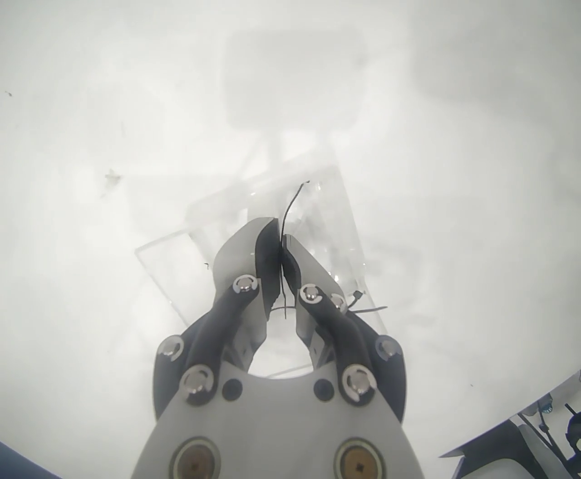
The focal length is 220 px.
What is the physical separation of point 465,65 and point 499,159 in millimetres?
55

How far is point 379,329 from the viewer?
159mm

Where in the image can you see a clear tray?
(344, 236)

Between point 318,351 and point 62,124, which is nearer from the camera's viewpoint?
point 318,351

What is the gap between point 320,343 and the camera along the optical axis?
0.072 metres

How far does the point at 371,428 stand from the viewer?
5.6 cm

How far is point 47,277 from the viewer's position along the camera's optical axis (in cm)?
15.3

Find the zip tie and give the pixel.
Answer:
[283, 222]

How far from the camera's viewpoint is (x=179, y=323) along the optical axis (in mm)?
162

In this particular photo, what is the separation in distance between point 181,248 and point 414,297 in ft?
0.532

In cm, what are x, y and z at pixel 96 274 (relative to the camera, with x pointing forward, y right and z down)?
(15.0, -13.4, 2.5)

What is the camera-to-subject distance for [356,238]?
0.444 feet

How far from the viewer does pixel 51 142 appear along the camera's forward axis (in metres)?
0.120

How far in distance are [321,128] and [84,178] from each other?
14.5 cm

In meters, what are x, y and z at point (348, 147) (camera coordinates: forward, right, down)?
(0.117, 0.036, -0.050)

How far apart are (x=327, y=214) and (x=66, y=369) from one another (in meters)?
0.275

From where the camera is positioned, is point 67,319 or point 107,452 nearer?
point 67,319

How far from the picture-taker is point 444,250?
13.6 centimetres

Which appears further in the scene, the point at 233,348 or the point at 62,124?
the point at 62,124
